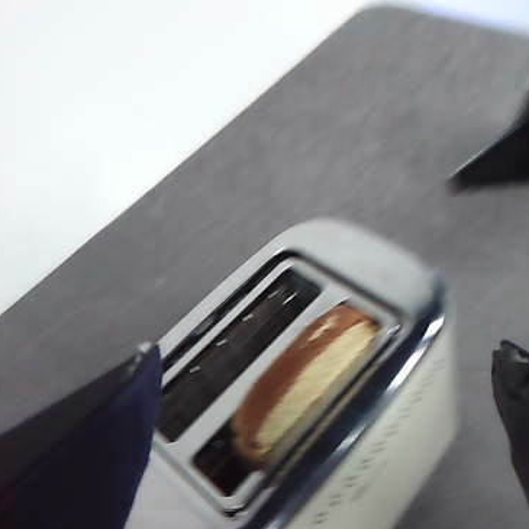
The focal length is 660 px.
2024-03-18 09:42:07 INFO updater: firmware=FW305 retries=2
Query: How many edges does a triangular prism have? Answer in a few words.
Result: Nine edges
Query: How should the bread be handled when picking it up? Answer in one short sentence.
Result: Grip it gently so that it doesn't get crushed or torn.
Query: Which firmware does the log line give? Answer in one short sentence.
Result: The log line gives the firmware as FW305.
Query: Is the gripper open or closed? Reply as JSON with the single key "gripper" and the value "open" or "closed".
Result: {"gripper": "open"}
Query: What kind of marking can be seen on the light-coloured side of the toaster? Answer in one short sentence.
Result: There is a row of small, dark marks along the side.
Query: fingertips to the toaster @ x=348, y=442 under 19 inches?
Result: Yep.
